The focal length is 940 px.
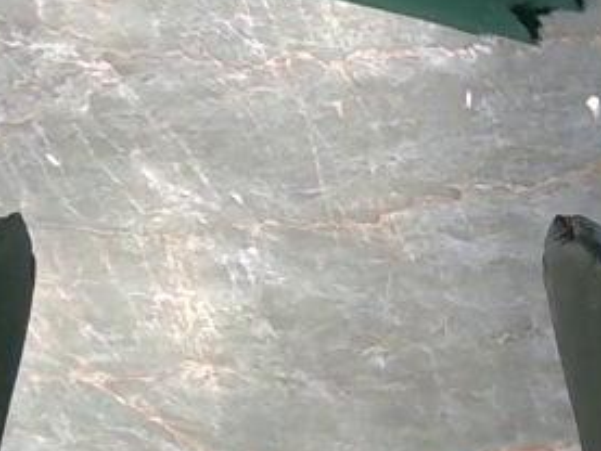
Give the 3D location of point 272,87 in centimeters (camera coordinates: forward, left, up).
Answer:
(28.0, 0.8, 4.2)

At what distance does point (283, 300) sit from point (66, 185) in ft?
0.296

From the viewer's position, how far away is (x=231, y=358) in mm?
380

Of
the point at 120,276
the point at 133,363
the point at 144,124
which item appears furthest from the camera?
the point at 133,363

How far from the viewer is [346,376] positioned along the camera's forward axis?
36.1 centimetres

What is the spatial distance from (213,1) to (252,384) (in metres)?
0.177

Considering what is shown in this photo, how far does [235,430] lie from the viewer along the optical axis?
0.415 metres

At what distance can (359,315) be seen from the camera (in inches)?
13.20

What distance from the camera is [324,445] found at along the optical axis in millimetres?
396

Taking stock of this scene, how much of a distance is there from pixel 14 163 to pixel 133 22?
0.309 feet

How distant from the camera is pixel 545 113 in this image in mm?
252

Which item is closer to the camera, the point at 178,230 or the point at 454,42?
the point at 454,42

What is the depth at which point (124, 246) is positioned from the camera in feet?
1.170

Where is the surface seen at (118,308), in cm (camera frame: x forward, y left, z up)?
(38.6, 7.4, -3.3)

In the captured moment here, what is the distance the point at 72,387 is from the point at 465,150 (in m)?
0.248

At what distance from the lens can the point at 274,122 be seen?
289 millimetres

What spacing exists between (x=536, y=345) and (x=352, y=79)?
0.112 m

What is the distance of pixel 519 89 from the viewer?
0.250 m

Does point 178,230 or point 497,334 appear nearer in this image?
point 497,334

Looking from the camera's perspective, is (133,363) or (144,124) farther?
(133,363)

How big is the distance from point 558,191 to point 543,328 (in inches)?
2.26

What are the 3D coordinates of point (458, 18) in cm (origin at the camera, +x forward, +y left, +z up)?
(23.2, -4.0, 5.2)

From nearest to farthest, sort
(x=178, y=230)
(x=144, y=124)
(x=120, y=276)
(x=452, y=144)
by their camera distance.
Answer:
(x=452, y=144)
(x=144, y=124)
(x=178, y=230)
(x=120, y=276)
